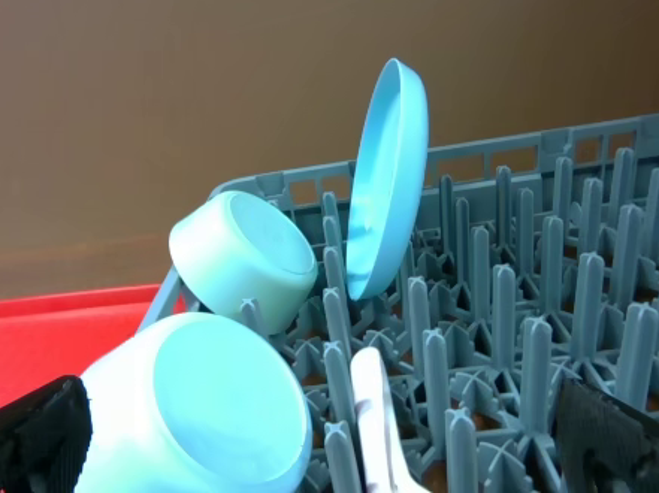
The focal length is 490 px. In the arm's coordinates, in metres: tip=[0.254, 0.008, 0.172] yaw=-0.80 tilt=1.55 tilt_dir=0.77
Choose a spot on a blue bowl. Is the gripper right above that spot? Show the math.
Blue bowl: at (214, 402)
Going straight down, the gripper lands: below the picture
Error right in the picture ≈ -0.060 m
Error up in the picture ≈ 0.086 m
Picture right, in the arm's axes = (cos(yaw), sin(yaw)) = (cos(-0.80), sin(-0.80)) = (0.697, -0.717)
Picture up, in the arm's axes = (-sin(yaw), cos(yaw)) = (0.717, 0.697)
Move = error right · picture right + error up · picture up = -0.060 · (0.697, -0.717) + 0.086 · (0.717, 0.697) = (0.020, 0.103) m
New position = tip + move = (0.254, 0.008) + (0.020, 0.103) = (0.274, 0.111) m
Distance to move = √(0.020² + 0.103²) = 0.105 m
Lined up (within 0.02 m)? 0.105 ≥ 0.02, so no
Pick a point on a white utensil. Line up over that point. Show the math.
White utensil: at (369, 419)
Going straight down, the gripper lands: below the picture
Error right in the picture ≈ 0.005 m
Error up in the picture ≈ 0.119 m
Picture right, in the arm's axes = (cos(yaw), sin(yaw)) = (cos(-0.80), sin(-0.80)) = (0.697, -0.717)
Picture up, in the arm's axes = (-sin(yaw), cos(yaw)) = (0.717, 0.697)
Move = error right · picture right + error up · picture up = 0.005 · (0.697, -0.717) + 0.119 · (0.717, 0.697) = (0.089, 0.079) m
New position = tip + move = (0.254, 0.008) + (0.089, 0.079) = (0.343, 0.087) m
Distance to move = √(0.089² + 0.079²) = 0.119 m
Lined up already (within 0.02 m)? 0.119 ≥ 0.02, so no
